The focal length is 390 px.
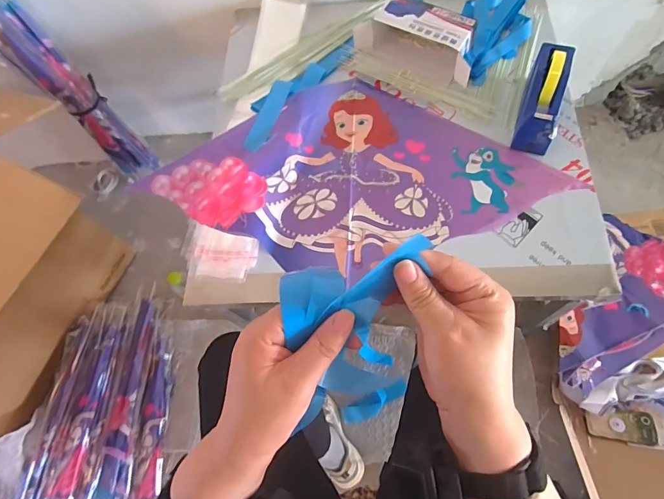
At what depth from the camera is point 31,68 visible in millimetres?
1066

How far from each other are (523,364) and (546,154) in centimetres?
56.6

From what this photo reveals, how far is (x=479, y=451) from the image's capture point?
0.24 meters

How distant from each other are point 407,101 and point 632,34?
0.75 meters

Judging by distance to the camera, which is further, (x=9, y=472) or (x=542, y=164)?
(x=9, y=472)

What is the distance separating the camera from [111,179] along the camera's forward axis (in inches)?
55.18

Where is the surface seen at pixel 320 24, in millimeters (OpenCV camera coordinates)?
(-22, -541, 966)

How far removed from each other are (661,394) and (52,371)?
158.9 cm

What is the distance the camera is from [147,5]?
1.14m

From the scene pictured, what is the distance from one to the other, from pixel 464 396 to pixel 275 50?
0.97 metres

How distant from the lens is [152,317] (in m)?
1.19

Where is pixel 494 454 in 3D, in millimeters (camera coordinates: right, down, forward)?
(106, 133, 239)

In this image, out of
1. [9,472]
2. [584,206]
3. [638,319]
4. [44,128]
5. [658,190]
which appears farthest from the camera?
[44,128]

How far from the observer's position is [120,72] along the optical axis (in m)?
1.23

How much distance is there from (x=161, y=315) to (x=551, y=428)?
1.11 metres

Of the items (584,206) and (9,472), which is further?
(9,472)

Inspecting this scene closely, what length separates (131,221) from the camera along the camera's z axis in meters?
1.38

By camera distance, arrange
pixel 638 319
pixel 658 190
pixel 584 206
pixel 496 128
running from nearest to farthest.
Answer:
pixel 584 206 < pixel 496 128 < pixel 638 319 < pixel 658 190

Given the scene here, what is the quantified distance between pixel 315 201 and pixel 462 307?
570 millimetres

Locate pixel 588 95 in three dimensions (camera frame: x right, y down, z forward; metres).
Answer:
(0.848, -0.504, 1.211)

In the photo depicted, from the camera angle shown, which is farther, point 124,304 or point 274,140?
point 124,304

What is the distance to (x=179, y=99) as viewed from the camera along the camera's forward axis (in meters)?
1.35

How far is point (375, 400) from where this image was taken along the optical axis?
99.9cm
